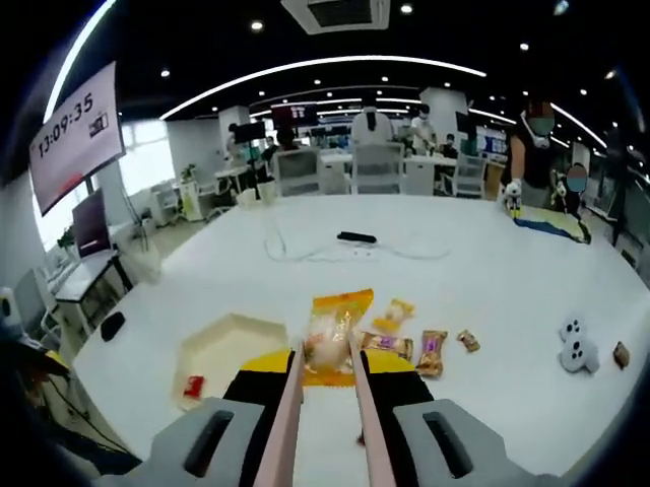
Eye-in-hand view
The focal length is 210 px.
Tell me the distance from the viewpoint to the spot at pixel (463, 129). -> 2.655m
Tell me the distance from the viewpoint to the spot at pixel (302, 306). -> 0.401m
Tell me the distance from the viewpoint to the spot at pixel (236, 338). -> 0.328m
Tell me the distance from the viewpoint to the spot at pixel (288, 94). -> 4.701m
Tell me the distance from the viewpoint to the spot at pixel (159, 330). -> 0.338m
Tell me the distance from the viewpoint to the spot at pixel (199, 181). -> 3.130m
